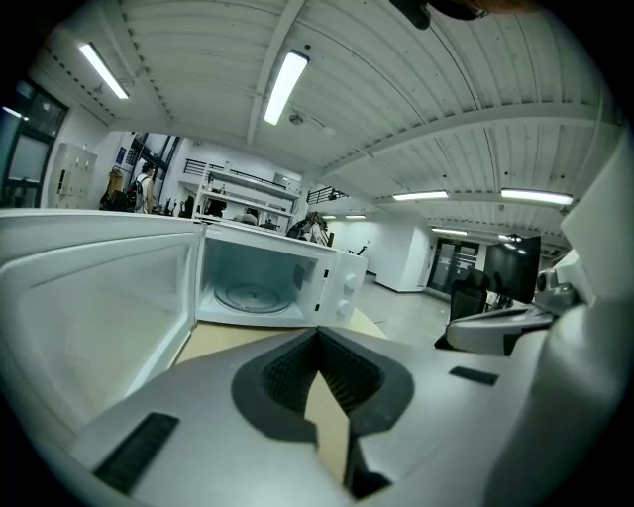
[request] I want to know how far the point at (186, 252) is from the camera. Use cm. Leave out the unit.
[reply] 23.1
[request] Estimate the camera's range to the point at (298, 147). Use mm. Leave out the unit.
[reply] 2780
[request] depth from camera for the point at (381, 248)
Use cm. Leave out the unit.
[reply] 518.4
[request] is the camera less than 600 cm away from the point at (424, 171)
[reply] Yes
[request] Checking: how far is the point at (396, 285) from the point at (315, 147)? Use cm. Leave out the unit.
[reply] 462.8
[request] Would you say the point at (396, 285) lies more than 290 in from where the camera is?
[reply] No
